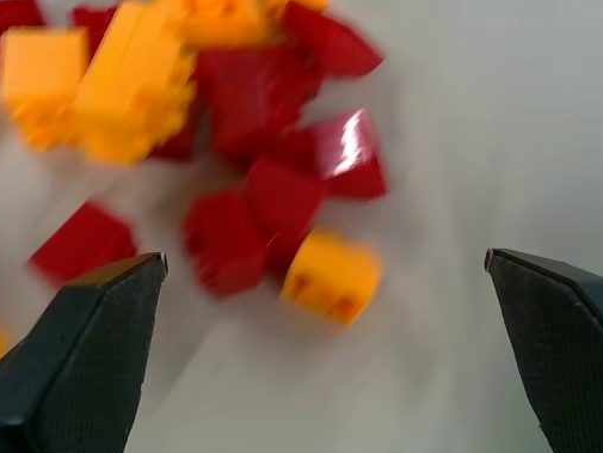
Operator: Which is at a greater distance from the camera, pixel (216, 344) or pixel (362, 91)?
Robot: Pixel (362, 91) is the farther one.
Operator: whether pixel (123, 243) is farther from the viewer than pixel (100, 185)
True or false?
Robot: false
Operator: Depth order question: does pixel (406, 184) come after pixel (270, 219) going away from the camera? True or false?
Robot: true
